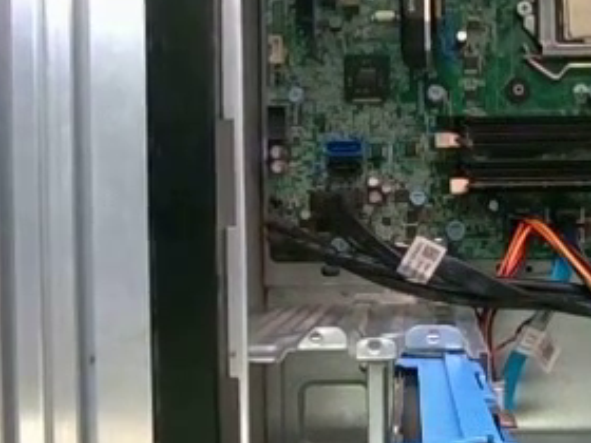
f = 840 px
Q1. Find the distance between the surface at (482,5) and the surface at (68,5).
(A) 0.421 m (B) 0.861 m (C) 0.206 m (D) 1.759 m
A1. C

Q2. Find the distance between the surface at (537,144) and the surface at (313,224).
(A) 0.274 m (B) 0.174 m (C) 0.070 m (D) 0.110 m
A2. D

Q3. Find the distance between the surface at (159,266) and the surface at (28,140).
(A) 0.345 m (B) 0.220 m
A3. B

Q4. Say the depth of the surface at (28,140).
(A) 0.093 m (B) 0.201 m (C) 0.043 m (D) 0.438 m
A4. D

